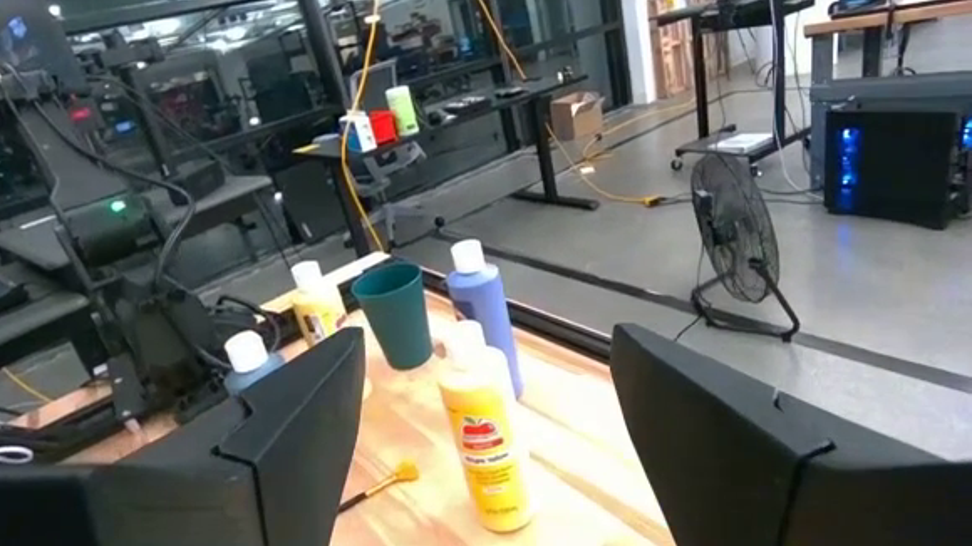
sideways move to the white cap at (x=247, y=352) - 168 millimeters to the left.
distance from camera to the white cap at (x=247, y=352) - 427 millimeters.
the white cap at (x=247, y=352) up/down from approach axis (gripper frame) - 169 millimeters down.
